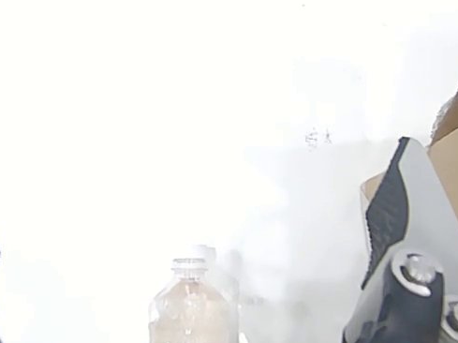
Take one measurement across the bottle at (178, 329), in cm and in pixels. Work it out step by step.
True size ≈ 7.0 cm
Endpoints: (149, 329), (232, 331)
Size in pixels = √((232 − 149)² + (331 − 329)²) = 83 px
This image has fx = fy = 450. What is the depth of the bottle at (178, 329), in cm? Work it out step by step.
Distance = focal length × true size ÷ size in pixels = 450 × 7.0 ÷ 83 = 38.0 cm
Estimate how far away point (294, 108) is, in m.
0.432
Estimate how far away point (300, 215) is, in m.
0.405
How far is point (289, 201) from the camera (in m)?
0.409
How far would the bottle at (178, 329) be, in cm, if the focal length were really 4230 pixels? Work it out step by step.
Distance = focal length × true size ÷ size in pixels = 4230 × 7.0 ÷ 83 = 356.7 cm
